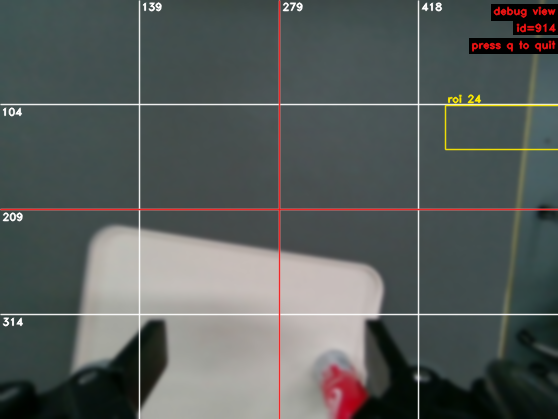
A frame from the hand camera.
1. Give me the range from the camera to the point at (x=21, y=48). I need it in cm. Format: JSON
{"estimate_cm": 37.4}
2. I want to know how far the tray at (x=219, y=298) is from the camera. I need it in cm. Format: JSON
{"estimate_cm": 41.2}
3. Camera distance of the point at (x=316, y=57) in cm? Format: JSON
{"estimate_cm": 40.4}
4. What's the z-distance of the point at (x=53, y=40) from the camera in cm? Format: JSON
{"estimate_cm": 37.6}
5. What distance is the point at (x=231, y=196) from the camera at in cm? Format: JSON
{"estimate_cm": 40.7}
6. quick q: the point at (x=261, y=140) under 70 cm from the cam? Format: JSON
{"estimate": true}
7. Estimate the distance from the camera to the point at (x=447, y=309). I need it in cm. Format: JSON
{"estimate_cm": 44.3}
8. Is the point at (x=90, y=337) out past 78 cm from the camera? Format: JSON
{"estimate": false}
